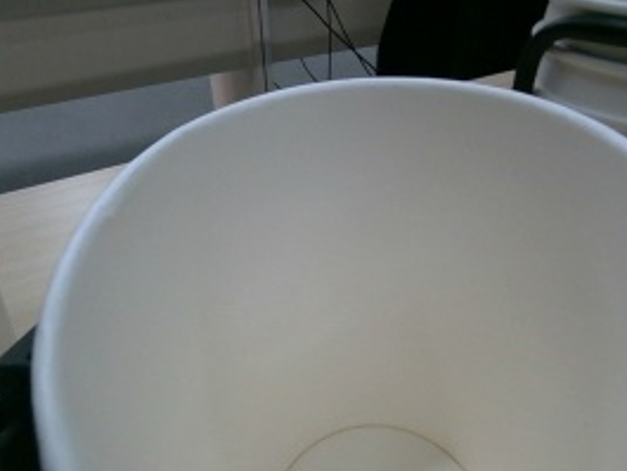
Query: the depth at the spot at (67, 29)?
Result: 1.36 m
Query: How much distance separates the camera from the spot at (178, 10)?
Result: 1.46 m
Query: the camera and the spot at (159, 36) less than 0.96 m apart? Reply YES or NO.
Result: NO
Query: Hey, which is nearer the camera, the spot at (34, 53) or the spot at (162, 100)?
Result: The spot at (34, 53)
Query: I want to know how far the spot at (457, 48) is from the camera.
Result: 1.36 m
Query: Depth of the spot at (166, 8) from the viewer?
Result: 1.44 m
